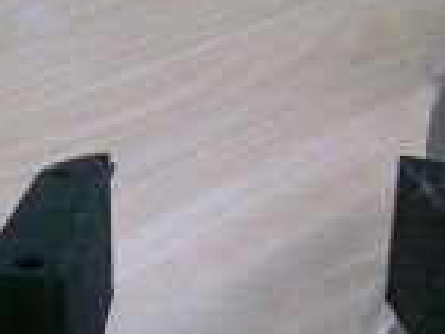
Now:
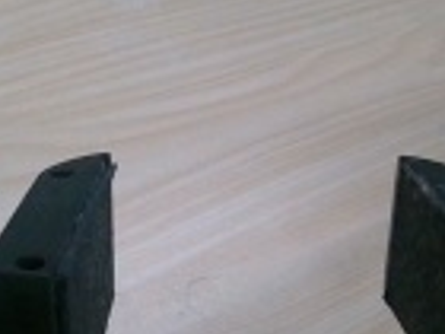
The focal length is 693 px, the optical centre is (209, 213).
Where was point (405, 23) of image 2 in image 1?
[327, 19]
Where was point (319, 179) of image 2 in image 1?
[237, 197]
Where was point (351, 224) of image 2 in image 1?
[271, 242]
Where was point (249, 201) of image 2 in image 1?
[162, 229]
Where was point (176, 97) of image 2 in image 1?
[84, 121]
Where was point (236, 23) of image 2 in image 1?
[149, 36]
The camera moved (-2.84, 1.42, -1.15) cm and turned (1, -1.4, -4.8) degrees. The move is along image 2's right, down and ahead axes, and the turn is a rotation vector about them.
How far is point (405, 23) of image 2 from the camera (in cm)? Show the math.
Same point in image 1: (327, 19)
Lens distortion: small
Without the rotation = (327, 19) rotated by (-1, 1.4, 4.8) degrees = (359, 42)
Shift in x = 359 - 405 = -46 px
Pixels from centre = 359 - 209 = 150 px
Depth = (focal length * move right - pixels from centre * move ahead) / shift = (693 * (-2.84) - 150 * (-1.15)) / (-46) = (-1968.12 - (-172.5)) / (-46) = -1795.62 / (-46) = 39.0 cm
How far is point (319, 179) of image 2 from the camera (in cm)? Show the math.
Same point in image 1: (237, 197)
Lens distortion: small
Without the rotation = (237, 197) rotated by (-1, 1.4, 4.8) degrees = (255, 212)
Shift in x = 255 - 319 = -64 px
Pixels from centre = 255 - 209 = 46 px
Depth = (focal length * move right - pixels from centre * move ahead) / shift = (693 * (-2.84) - 46 * (-1.15)) / (-64) = (-1968.12 - (-52.9)) / (-64) = -1915.22 / (-64) = 29.9 cm
